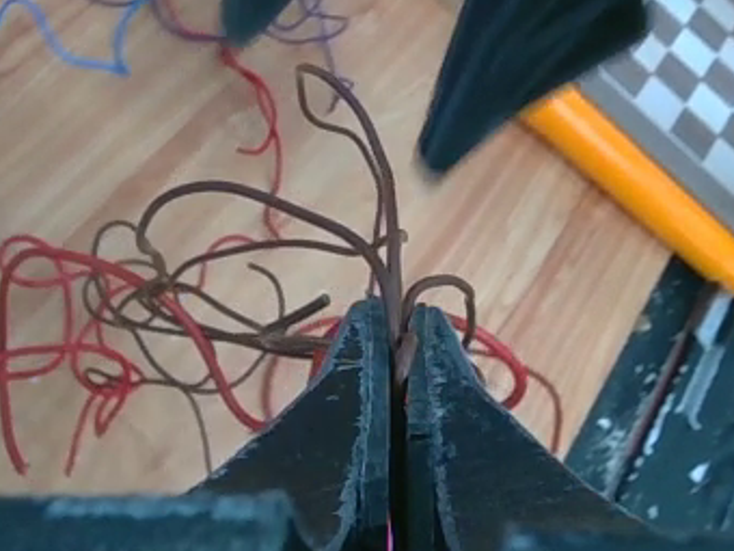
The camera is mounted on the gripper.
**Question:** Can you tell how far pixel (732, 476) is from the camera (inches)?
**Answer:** 21.6 in.

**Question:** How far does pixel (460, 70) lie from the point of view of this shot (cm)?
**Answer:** 24.7 cm.

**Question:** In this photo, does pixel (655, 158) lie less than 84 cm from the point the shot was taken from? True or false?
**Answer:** True.

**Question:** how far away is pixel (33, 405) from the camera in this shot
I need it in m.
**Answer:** 0.423 m.

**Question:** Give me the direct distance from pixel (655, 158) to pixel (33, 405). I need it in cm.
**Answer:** 39.0 cm.

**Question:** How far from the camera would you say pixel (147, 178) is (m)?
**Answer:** 0.478 m.

